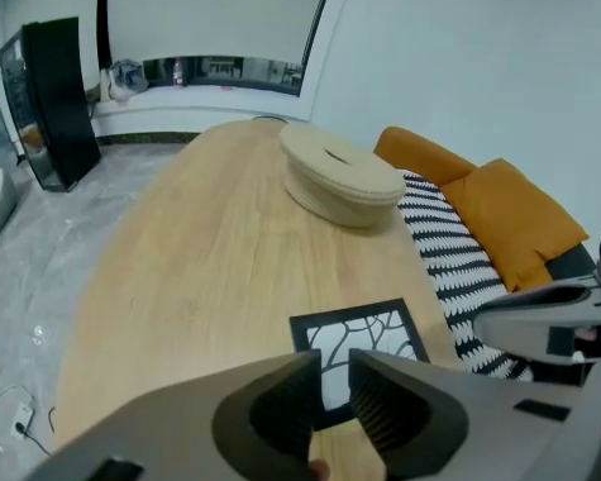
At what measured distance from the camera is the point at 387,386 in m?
0.057

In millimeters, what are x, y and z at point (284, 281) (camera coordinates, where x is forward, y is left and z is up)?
(229, 20, -50)

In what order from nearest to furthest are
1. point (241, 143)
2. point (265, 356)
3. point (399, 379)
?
point (399, 379) → point (265, 356) → point (241, 143)

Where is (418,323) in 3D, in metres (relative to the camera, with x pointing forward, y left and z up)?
(0.211, -0.156, -0.111)

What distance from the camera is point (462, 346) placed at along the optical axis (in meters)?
0.262

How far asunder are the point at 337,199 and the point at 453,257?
41.1 centimetres

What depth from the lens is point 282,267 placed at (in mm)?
242

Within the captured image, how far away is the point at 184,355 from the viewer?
0.158 m

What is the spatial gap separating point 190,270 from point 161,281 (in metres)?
0.037

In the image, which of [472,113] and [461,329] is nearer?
[461,329]

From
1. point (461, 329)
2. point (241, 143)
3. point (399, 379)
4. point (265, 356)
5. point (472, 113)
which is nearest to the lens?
point (399, 379)

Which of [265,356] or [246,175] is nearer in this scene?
[265,356]

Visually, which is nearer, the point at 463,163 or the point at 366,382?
the point at 366,382

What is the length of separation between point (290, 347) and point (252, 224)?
17.7 centimetres

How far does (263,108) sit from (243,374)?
141.9 cm

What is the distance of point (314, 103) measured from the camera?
3.608 ft

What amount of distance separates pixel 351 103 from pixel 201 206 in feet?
4.025

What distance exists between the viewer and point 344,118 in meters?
1.142

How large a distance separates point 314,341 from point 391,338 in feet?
0.301

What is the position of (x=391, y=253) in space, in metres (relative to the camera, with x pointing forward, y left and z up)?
(0.288, -0.148, -0.021)

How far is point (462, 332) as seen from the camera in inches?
11.10

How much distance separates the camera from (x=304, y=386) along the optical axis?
83 mm

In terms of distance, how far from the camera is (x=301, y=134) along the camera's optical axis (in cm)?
29.2
